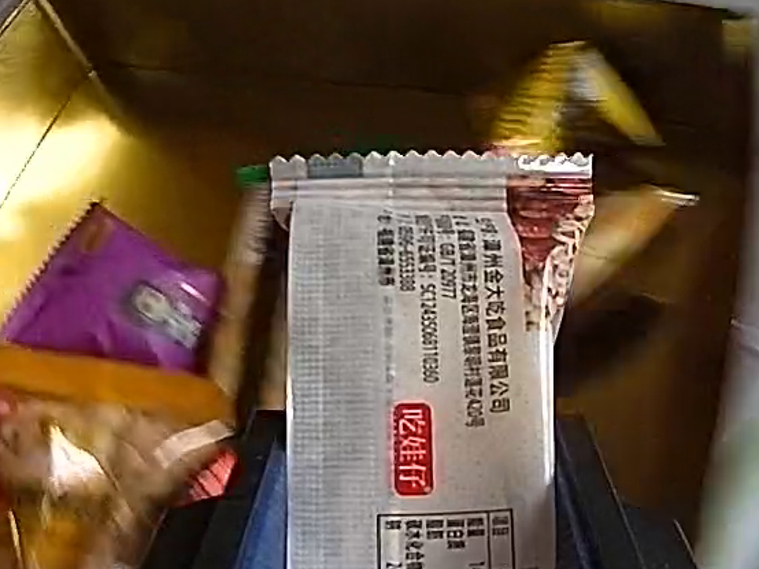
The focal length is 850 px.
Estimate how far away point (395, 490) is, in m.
0.105
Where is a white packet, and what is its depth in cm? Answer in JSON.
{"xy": [422, 355], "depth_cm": 11.1}
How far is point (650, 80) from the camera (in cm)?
24.7
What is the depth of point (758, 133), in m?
0.200
